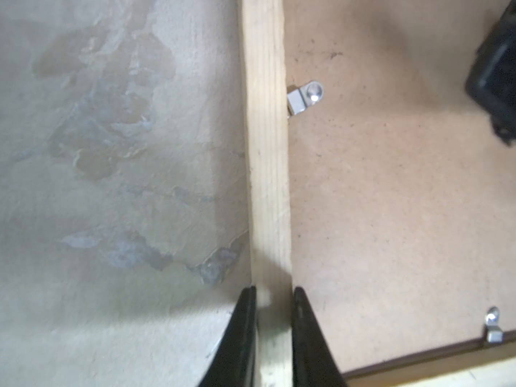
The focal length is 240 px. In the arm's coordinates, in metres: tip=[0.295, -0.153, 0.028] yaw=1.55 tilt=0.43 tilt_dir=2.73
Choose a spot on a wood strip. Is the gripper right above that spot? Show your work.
Wood strip: pixel (273, 366)
Going straight down, the gripper lands at: (271, 303)
Gap right in the image ≈ 0.000 m
Gap up in the image ≈ -0.023 m
Image right, in the arm's axes = (cos(yaw), sin(yaw)) = (cos(1.55), sin(1.55)) = (0.021, 1.000)
Image up, in the arm's axes = (-sin(yaw), cos(yaw)) = (-1.000, 0.021)
Move = gap right × image right + gap up × image up = 0.000 × (0.021, 1.000) + (-0.023) × (-1.000, 0.021) = (0.023, 0.000) m
Target = tip + move = (0.295, -0.153) + (0.023, 0.000) = (0.318, -0.153) m
Length of the move = √(0.023² + 0.000²) = 0.023 m
Lined up (within 0.02 m)? 0.023 ≥ 0.02, so no
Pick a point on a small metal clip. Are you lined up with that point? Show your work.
Small metal clip: pixel (494, 333)
Going straight down, the gripper lands at: (271, 303)
Gap right in the image ≈ 0.122 m
Gap up in the image ≈ -0.035 m
Image right, in the arm's axes = (cos(yaw), sin(yaw)) = (cos(1.55), sin(1.55)) = (0.021, 1.000)
Image up, in the arm's axes = (-sin(yaw), cos(yaw)) = (-1.000, 0.021)
Move = gap right × image right + gap up × image up = 0.122 × (0.021, 1.000) + (-0.035) × (-1.000, 0.021) = (0.038, 0.121) m
Target = tip + move = (0.295, -0.153) + (0.038, 0.121) = (0.333, -0.032) m
Length of the move = √(0.038² + 0.121²) = 0.127 m
Lined up (within 0.02 m)? 0.127 ≥ 0.02, so no
